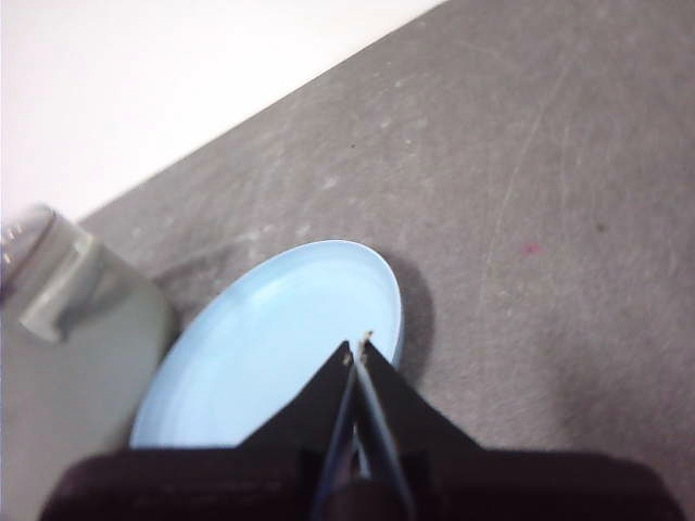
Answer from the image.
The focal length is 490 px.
the blue plate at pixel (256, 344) left/right from fingers:
7.1 cm left
